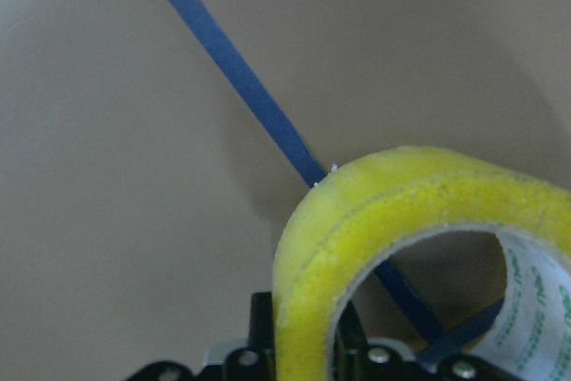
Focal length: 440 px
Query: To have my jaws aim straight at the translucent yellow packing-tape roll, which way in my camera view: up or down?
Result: Up.
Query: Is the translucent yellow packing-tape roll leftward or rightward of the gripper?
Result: Right.
